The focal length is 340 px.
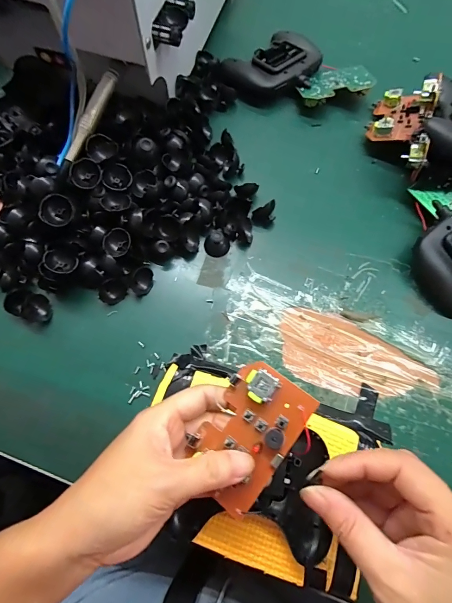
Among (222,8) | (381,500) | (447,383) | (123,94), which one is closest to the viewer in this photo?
(381,500)

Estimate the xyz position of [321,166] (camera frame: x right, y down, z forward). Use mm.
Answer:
(111, -158, 393)

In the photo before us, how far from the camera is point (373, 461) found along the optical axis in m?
0.187

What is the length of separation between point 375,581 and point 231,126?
1.434 feet

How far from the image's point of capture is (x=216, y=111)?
418 millimetres

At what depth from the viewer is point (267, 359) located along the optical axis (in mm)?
317

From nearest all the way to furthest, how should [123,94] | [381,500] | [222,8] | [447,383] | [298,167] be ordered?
[381,500] < [447,383] < [123,94] < [298,167] < [222,8]

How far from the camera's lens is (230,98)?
0.417 m

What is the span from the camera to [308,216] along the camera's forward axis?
375 mm

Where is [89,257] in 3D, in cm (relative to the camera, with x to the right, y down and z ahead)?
(-13.4, -4.4, 33.1)

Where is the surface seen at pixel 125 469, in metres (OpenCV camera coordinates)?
(-0.057, 0.095, 0.190)

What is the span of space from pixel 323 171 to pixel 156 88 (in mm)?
208

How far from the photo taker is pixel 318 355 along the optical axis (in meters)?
0.321

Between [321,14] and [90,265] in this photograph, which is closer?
[90,265]

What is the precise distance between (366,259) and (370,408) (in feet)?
0.494

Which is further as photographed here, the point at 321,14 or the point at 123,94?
the point at 321,14

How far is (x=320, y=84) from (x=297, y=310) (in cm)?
29.0

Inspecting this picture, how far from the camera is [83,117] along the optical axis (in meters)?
0.318

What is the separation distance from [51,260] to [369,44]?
545 mm

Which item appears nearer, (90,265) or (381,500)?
(381,500)

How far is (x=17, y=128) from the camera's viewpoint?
35.4 centimetres

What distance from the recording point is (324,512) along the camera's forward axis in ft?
0.622

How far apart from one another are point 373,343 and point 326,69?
1.171ft
